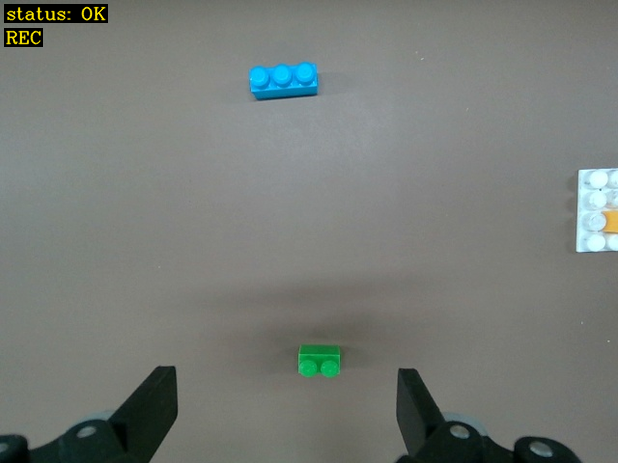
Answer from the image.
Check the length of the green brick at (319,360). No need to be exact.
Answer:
about 6 cm
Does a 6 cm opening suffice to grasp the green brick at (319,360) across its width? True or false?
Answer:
true
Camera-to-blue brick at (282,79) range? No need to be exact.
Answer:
about 51 cm
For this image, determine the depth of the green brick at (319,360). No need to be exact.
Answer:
about 56 cm
